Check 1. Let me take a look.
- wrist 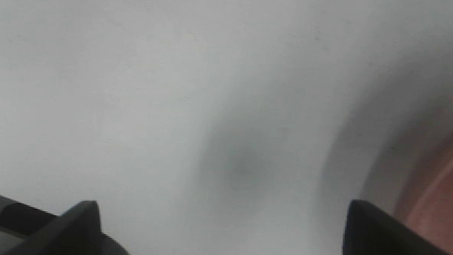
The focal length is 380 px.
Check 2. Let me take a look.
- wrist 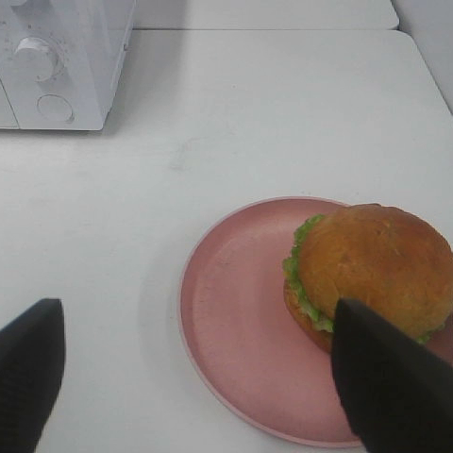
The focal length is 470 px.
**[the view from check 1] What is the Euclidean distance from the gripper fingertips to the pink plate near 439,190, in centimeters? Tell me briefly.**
13.9cm in a straight line.

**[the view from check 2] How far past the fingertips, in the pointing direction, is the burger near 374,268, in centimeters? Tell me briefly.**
16.3cm or so.

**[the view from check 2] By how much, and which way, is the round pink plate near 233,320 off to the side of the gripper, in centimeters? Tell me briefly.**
For the round pink plate near 233,320: 3.1cm to the right.

